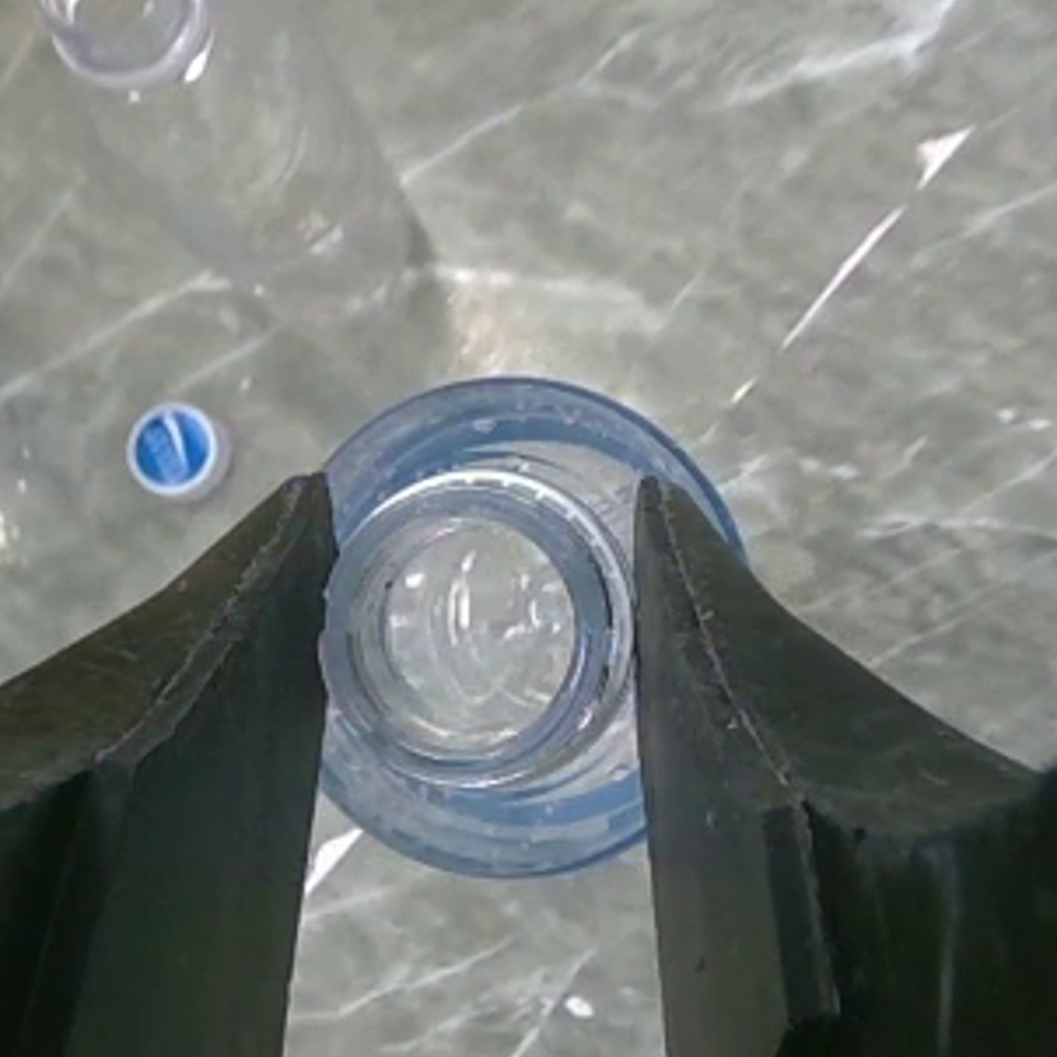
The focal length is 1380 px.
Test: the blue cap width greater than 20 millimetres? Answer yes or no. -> Yes.
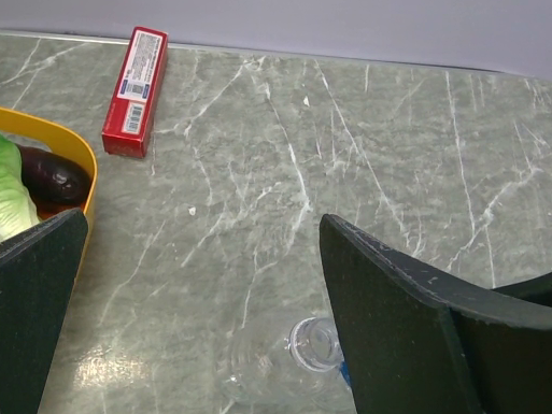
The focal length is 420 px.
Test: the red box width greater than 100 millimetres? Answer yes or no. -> No.
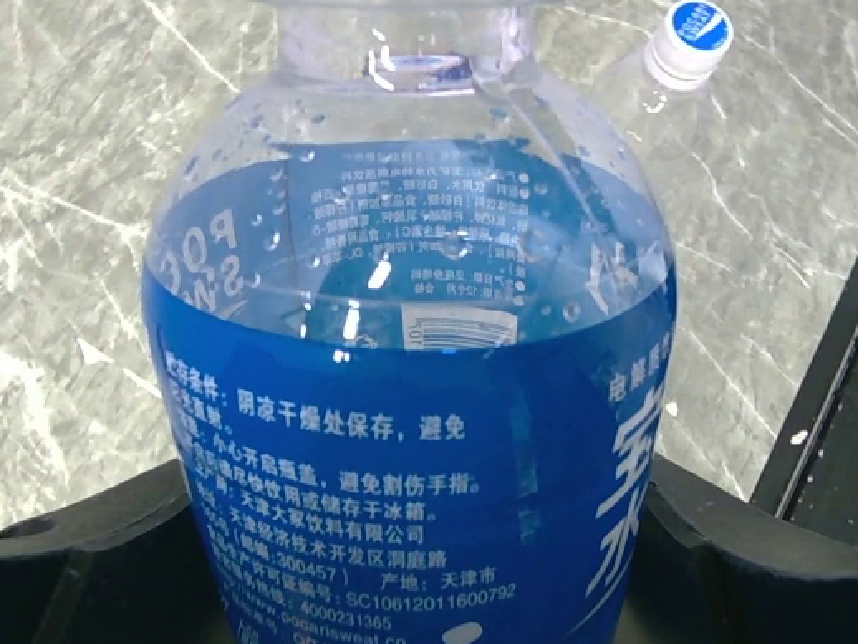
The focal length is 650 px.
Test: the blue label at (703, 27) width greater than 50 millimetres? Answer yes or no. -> No.
